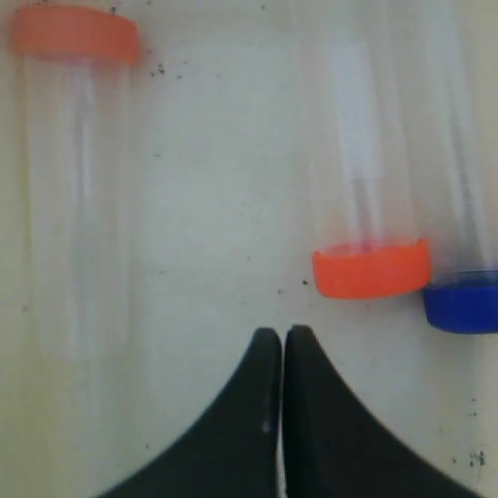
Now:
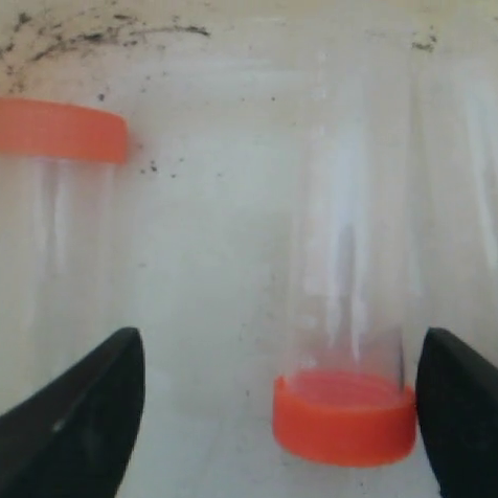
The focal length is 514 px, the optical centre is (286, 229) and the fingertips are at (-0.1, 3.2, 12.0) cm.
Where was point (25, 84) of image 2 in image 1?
[49, 0]
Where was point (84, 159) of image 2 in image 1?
[104, 58]
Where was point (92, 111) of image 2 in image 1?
[109, 15]
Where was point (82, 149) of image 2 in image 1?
[102, 48]
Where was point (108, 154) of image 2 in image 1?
[124, 54]
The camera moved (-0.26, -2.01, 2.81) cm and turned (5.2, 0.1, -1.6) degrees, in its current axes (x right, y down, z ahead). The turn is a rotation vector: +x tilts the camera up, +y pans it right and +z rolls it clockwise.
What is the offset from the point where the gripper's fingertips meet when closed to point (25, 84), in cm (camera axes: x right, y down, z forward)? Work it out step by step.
Same point in image 1: (49, 0)
Lens distortion: small
Without the rotation = (49, 0) rotated by (-5.2, -0.1, 1.6) degrees = (62, 48)
Disparity in x = 62 - 25 = 37 px
Pixels from centre = 62 - 286 = -224 px
Depth = (focal length * move right - pixels from centre * move ahead) / disparity = (514 * (-0.26) - (-224) * 2.81) / 37 = (-133.64 - (-629.44)) / 37 = 495.8 / 37 = 13.4 cm
Right of the camera = (x - centre x) * depth / focal length = (25 - 286) * 13.4 / 514 = -6.8 cm
Down from the camera = (y - centre y) * depth / focal length = (84 - 229) * 13.4 / 514 = -3.8 cm
From the fingertips = (right, down, depth) - fingertips = (-6.8, -3.8, 13.4) - (-0.1, 3.2, 12.0) = (-6.7, -7.0, 1.4) cm
If I closed now, would that point be between the fingertips? no
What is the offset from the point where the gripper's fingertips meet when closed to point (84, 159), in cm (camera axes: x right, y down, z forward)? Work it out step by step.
Same point in image 1: (104, 58)
Lens distortion: small
Without the rotation = (104, 58) rotated by (-5.2, -0.1, 1.6) degrees = (112, 103)
Disparity in y = 103 - 159 = -56 px
Pixels from centre = 103 - 229 = -126 px
Depth = (focal length * move down - pixels from centre * move ahead) / disparity = (514 * (-2.01) - (-126) * 2.81) / (-56) = (-1033.14 - (-354.06)) / (-56) = -679.08 / (-56) = 12.1 cm
Right of the camera = (x - centre x) * depth / focal length = (84 - 286) * 12.1 / 514 = -4.8 cm
Down from the camera = (y - centre y) * depth / focal length = (159 - 229) * 12.1 / 514 = -1.6 cm
From the fingertips = (right, down, depth) - fingertips = (-4.8, -1.6, 12.1) - (-0.1, 3.2, 12.0) = (-4.7, -4.8, 0.1) cm
If I closed now, would that point be between the fingertips? no
